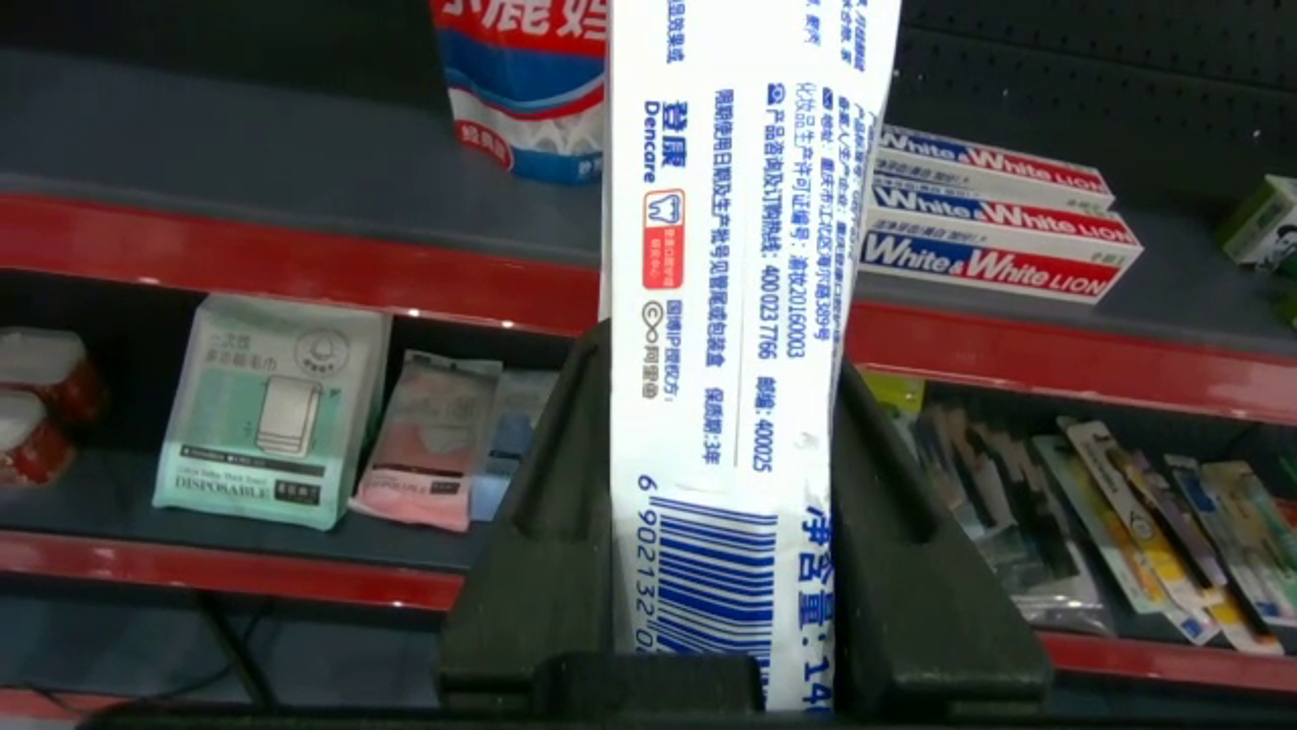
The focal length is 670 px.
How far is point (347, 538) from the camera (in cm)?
67.7
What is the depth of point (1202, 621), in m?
0.722
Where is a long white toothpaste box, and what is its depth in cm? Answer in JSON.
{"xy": [953, 236], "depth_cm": 36.9}
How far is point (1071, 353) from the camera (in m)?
0.385
